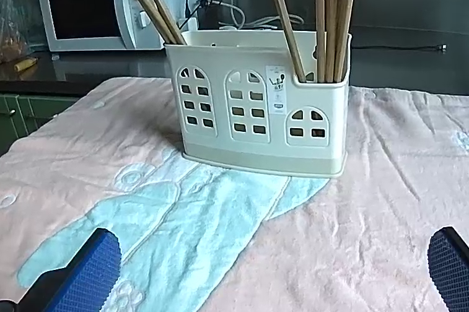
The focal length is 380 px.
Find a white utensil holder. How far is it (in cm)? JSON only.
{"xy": [246, 112], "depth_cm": 39.7}
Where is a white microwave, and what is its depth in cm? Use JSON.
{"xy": [88, 6], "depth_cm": 91.3}
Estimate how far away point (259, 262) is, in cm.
30.8
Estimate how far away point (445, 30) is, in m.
1.02
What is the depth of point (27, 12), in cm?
108.9
